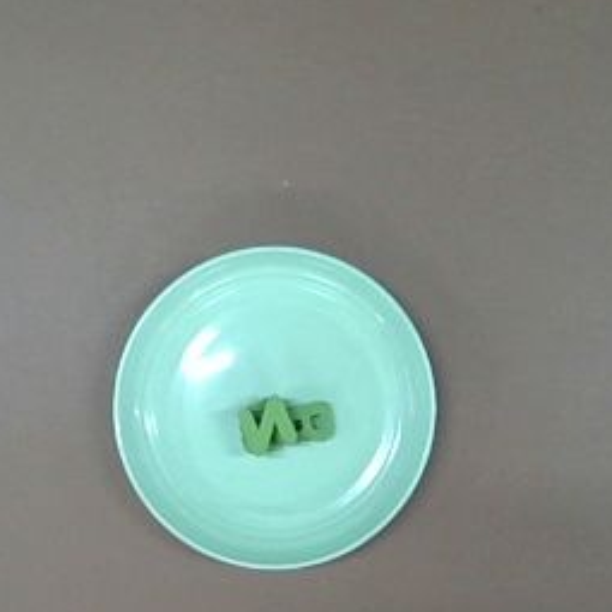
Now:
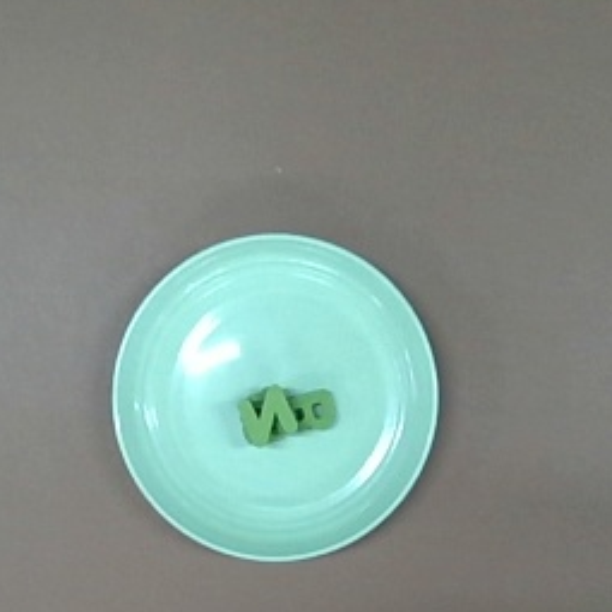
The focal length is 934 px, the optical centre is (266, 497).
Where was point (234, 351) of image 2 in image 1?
[235, 360]
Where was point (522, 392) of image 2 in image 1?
[517, 410]
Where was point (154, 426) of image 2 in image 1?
[154, 432]
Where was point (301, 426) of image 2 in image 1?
[299, 436]
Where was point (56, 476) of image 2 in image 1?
[54, 479]
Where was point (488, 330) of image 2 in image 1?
[486, 348]
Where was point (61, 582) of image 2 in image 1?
[55, 584]
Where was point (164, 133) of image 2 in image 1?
[173, 142]
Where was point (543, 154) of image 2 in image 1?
[545, 178]
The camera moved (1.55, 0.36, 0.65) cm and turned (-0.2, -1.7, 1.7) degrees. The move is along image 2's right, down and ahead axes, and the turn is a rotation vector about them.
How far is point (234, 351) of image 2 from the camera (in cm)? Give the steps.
In image 1: (235, 360)
Lens distortion: small
Corrected for the turn = (235, 360) rotated by (0.2, 1.7, -1.7) degrees = (259, 357)
Disparity in x = 259 − 234 = 25 px
Pixels from centre = 259 − 266 = -7 px
Depth = (focal length × move right − pixels from centre × move ahead) / disparity = (934 × 1.55 − (-7) × 0.65) / 25 = (1447.7 − (-4.55)) / 25 = 1452.25 / 25 = 58.1 cm
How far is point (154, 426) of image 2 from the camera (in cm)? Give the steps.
In image 1: (154, 432)
Lens distortion: small
Corrected for the turn = (154, 432) rotated by (0.2, 1.7, -1.7) degrees = (180, 432)
Disparity in x = 180 − 154 = 26 px
Pixels from centre = 180 − 266 = -86 px
Depth = (focal length × move right − pixels from centre × move ahead) / disparity = (934 × 1.55 − (-86) × 0.65) / 26 = (1447.7 − (-55.9)) / 26 = 1503.6 / 26 = 57.8 cm
